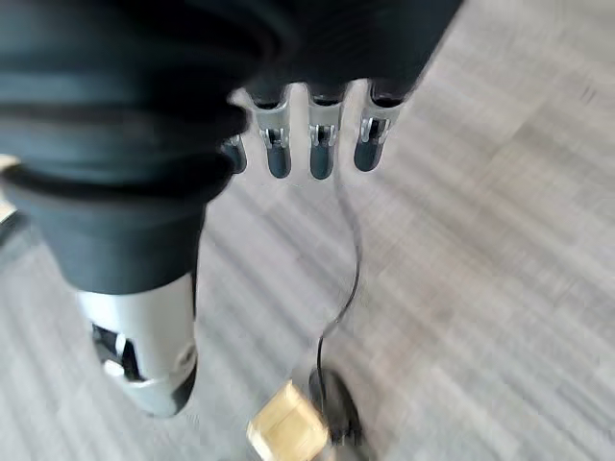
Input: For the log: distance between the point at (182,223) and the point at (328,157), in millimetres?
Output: 132
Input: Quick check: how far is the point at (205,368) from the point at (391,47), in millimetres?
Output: 595
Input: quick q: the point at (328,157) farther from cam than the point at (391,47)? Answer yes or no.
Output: yes
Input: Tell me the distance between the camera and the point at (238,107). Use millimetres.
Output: 67
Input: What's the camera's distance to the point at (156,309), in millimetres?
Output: 76
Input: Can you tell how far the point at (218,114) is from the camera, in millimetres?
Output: 61
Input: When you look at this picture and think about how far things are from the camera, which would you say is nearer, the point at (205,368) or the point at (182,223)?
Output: point at (182,223)
